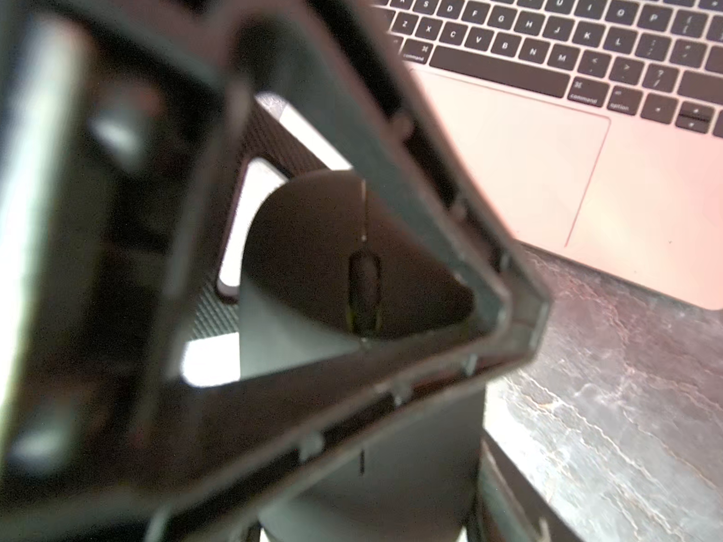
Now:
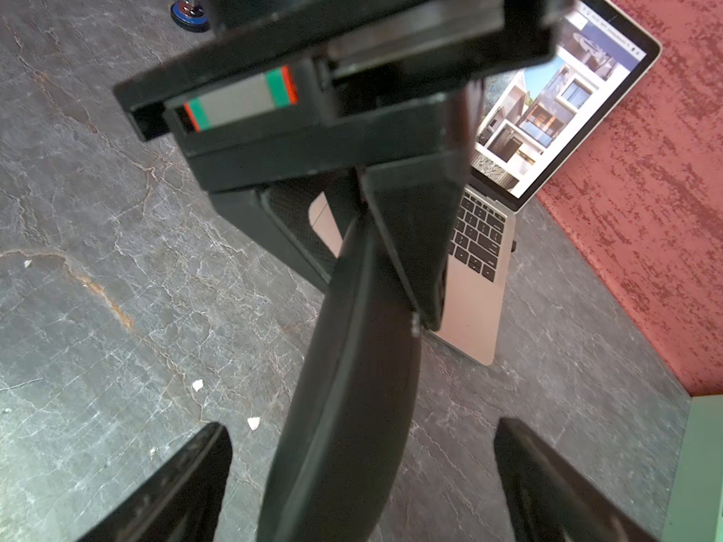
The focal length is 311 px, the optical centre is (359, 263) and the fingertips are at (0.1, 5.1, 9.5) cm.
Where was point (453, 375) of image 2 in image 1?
[634, 326]
